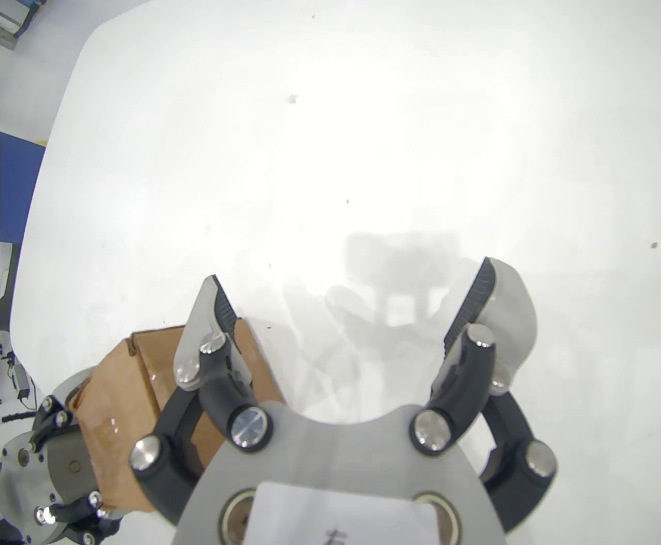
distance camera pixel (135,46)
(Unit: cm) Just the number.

30.4

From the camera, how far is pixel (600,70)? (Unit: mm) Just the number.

129

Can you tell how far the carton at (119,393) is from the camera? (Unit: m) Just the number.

0.120

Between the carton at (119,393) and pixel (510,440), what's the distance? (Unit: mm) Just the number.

174

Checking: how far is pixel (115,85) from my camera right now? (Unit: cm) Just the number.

30.9

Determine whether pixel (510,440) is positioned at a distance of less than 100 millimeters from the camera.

Yes

